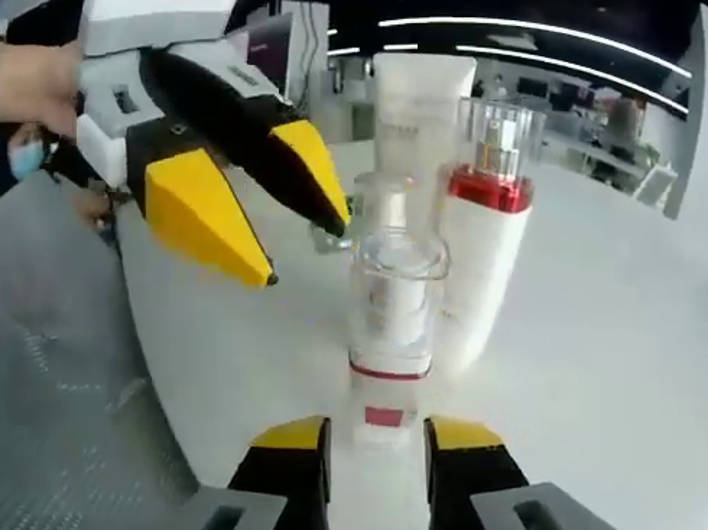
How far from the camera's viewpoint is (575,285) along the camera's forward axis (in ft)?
0.897

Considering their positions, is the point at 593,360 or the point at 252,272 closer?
the point at 252,272

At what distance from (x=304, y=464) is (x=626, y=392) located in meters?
0.246

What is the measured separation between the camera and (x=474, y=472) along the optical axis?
0.202 feet

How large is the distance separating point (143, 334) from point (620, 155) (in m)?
3.414

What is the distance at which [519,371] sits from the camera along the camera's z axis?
0.610 feet

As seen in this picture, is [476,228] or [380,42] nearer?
[476,228]

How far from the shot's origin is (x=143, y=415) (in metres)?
0.155

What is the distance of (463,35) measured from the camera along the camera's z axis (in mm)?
3815

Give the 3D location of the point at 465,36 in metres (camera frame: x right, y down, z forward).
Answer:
(1.741, -3.855, 3.811)

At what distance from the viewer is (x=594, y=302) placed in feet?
0.813

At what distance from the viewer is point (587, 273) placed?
0.958ft

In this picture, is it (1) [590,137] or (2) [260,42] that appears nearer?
(2) [260,42]

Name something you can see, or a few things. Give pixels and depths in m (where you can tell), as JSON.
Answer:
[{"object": "clear cap", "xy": [390, 299]}, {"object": "white tube", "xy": [424, 97], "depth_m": 0.141}, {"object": "grey mesh chair", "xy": [22, 415]}, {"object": "red collar", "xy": [489, 191], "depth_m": 0.124}]

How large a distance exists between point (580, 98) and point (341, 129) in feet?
11.573

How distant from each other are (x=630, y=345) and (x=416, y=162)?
0.856ft

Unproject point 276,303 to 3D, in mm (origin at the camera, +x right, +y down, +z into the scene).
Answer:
(-65, 32, 252)

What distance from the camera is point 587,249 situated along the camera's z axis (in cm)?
34.5
